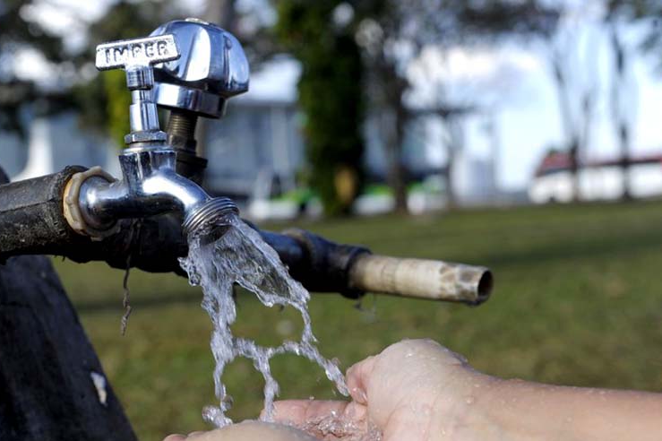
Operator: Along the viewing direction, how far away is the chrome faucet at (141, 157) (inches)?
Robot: 32.5 inches
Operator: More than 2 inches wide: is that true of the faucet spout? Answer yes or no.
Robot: No
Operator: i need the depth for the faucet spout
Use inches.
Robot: 32.4 inches
